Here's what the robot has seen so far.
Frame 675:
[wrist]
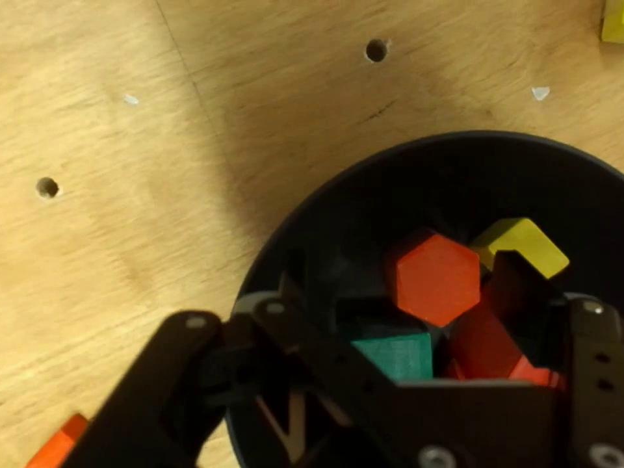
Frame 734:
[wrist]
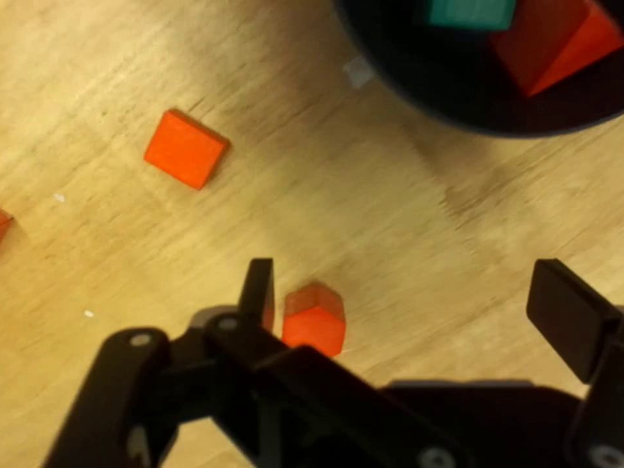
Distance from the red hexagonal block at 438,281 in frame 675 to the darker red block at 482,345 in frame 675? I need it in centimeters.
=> About 4.0cm apart.
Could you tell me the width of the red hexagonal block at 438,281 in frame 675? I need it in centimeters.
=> Looks like 3.9cm.
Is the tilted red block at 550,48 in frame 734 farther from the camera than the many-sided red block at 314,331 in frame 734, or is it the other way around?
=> The many-sided red block, by depth.
